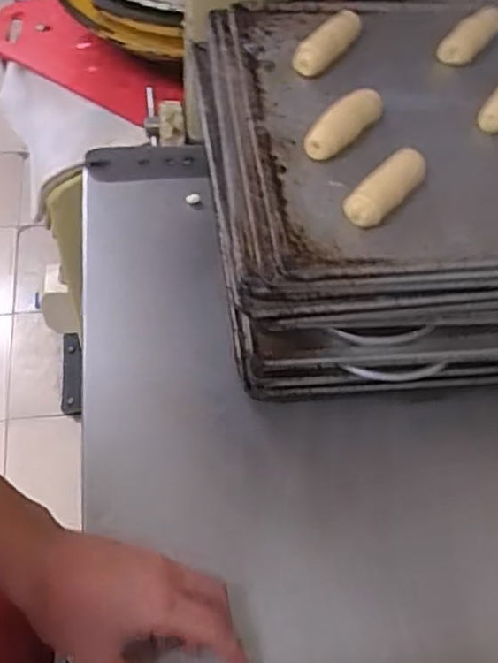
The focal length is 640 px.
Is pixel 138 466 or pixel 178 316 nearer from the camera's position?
pixel 138 466

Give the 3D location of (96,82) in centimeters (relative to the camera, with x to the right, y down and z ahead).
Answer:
(-21.3, -34.8, 90.2)

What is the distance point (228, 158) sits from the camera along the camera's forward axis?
0.540 meters

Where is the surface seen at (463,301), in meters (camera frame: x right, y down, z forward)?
(0.167, -0.023, 0.510)

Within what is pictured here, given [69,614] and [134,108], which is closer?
[69,614]

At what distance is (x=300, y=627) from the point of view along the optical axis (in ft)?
1.609

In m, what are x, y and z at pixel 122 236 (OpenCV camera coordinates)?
(-0.143, -0.107, 0.723)

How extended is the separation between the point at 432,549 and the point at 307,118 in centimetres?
37.5

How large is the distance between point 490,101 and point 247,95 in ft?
0.680

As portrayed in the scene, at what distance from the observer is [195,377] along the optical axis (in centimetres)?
58.9

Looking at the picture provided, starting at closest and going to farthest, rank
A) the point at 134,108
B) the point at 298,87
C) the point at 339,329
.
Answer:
the point at 339,329 < the point at 298,87 < the point at 134,108

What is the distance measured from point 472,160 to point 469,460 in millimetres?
267

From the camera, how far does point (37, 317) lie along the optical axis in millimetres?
1573

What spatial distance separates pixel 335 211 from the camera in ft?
1.625

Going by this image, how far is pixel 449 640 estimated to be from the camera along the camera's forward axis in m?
0.496

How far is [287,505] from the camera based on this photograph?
1.788 feet

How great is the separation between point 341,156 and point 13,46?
24.68 inches

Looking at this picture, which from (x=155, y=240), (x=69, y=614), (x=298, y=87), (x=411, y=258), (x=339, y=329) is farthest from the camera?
(x=155, y=240)

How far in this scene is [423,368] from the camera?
560 millimetres

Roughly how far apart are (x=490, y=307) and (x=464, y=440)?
0.136 metres

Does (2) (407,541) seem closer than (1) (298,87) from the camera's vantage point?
Yes

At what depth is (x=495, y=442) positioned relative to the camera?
591mm

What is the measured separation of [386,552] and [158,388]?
9.48 inches
